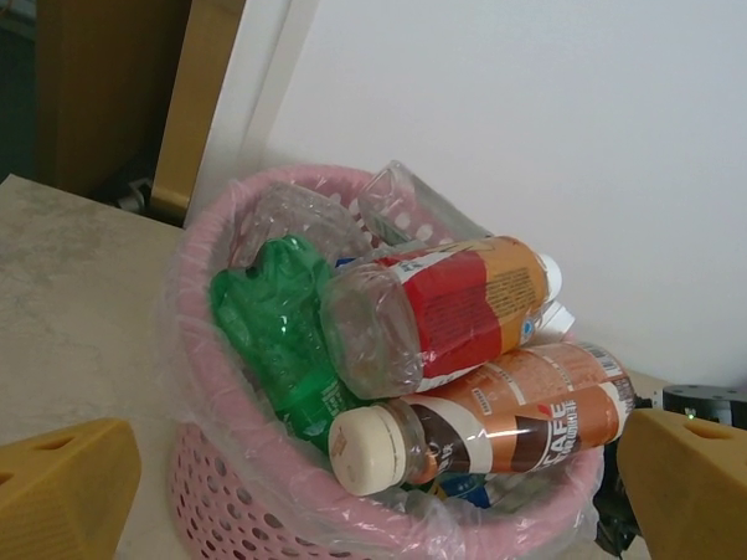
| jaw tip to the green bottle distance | 5.2 inches |
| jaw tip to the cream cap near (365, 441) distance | 3.7 inches |
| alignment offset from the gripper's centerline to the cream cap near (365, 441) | 0.1 inches to the left, 2.7 inches down |
